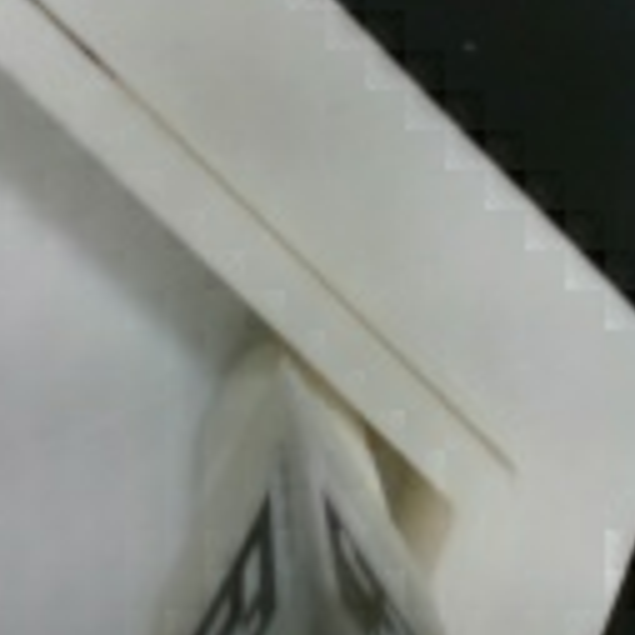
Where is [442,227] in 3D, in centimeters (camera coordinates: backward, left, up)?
(-12.0, -1.9, 0.8)

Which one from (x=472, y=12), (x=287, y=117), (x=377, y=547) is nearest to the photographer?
(x=377, y=547)

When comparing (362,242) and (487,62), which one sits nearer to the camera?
(362,242)

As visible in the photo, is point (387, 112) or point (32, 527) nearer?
point (387, 112)

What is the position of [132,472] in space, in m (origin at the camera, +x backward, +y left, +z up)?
(-0.146, 0.034, -0.016)

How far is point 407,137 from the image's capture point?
0.386 feet

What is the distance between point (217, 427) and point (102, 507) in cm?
2.6

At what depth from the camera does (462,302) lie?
0.121 m

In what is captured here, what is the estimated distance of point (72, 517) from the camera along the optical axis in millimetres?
146

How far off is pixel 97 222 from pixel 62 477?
28mm

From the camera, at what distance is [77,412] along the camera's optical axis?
5.65 inches

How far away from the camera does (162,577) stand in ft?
0.488

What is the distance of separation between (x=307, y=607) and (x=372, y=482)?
0.162ft

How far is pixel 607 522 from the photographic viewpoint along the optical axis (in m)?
0.128

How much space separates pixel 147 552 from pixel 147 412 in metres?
0.015

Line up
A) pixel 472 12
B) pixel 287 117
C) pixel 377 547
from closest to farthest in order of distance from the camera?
1. pixel 377 547
2. pixel 287 117
3. pixel 472 12

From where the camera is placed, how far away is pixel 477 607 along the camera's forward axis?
0.127 meters

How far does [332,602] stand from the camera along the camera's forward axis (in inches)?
3.00

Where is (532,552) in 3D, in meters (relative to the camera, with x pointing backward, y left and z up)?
(-0.127, -0.034, -0.021)

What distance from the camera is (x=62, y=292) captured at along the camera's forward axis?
0.141 metres

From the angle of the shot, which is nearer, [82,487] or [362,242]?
[362,242]

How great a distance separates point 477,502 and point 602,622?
0.080 ft
